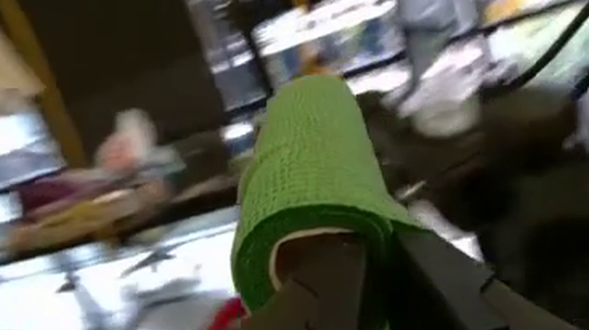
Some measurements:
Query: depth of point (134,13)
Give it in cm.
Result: 341
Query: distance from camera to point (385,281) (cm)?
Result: 9
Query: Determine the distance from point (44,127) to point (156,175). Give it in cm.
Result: 165
